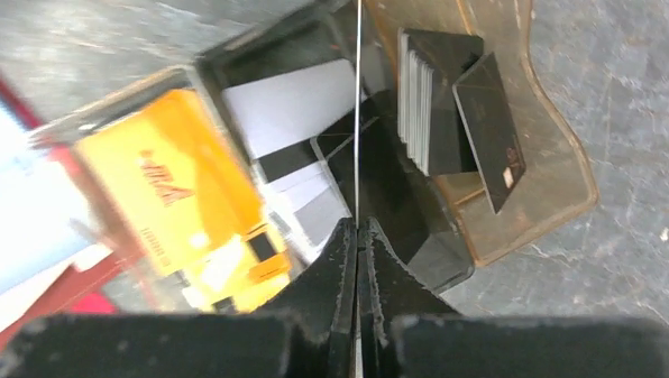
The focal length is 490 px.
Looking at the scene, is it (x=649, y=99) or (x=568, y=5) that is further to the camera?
(x=649, y=99)

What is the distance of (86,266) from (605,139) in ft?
1.115

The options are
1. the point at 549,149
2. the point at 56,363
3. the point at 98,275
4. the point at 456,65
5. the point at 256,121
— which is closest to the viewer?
the point at 56,363

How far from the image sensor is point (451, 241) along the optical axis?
0.284 metres

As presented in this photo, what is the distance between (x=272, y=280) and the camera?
298 millimetres

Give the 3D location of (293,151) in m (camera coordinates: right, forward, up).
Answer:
(-0.020, 0.241, 0.018)

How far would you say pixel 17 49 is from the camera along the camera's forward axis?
25.3 cm

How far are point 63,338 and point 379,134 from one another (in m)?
0.250

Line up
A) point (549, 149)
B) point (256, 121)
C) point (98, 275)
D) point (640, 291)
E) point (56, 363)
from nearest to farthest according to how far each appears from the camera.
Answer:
point (56, 363) < point (256, 121) < point (98, 275) < point (549, 149) < point (640, 291)

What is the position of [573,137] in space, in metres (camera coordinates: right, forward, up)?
(0.163, 0.320, 0.035)

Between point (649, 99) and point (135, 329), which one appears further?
point (649, 99)

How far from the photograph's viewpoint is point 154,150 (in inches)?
10.24

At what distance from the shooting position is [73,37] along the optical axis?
0.256m

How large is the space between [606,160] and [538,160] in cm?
5.7

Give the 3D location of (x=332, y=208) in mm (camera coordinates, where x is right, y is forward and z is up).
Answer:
(0, 252, -10)

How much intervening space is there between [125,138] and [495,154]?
206 mm

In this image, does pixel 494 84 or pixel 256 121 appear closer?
pixel 256 121

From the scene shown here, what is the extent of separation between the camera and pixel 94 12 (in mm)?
255

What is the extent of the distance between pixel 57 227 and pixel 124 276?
45 millimetres

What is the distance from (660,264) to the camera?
0.361 metres

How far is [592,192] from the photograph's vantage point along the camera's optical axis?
1.089ft

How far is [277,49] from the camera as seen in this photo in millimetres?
273

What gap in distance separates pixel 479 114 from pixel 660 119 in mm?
162
